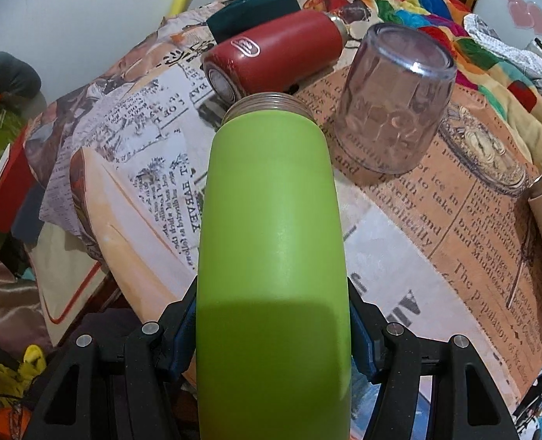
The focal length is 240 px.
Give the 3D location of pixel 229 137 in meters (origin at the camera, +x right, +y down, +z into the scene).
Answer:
(-0.018, -0.035, 0.098)

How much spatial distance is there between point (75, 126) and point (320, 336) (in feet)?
1.279

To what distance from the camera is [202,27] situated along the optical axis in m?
0.359

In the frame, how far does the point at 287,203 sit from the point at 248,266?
0.025m

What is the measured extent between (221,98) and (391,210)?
0.153m

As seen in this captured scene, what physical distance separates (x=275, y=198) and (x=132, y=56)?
51.5cm

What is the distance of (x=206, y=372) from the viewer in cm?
6.9

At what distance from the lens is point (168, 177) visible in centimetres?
16.7

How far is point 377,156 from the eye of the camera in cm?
14.6

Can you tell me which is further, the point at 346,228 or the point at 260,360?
the point at 346,228

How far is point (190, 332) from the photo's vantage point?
0.082 metres

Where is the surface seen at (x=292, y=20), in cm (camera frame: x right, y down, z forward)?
(1.7, -15.8, 14.2)

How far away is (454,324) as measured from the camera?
0.370 ft

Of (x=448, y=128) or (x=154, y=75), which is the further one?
(x=154, y=75)

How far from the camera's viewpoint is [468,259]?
0.124m

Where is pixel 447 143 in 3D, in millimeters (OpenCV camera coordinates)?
(147, -64, 153)

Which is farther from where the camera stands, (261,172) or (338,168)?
(338,168)

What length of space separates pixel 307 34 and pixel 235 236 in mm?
164

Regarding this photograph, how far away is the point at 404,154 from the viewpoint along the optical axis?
5.29 inches

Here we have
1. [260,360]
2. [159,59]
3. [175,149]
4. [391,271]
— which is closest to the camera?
[260,360]

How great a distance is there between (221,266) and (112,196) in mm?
152

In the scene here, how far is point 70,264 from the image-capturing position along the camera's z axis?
38.7cm

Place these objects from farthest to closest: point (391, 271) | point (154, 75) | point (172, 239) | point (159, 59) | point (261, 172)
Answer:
point (159, 59), point (154, 75), point (172, 239), point (391, 271), point (261, 172)
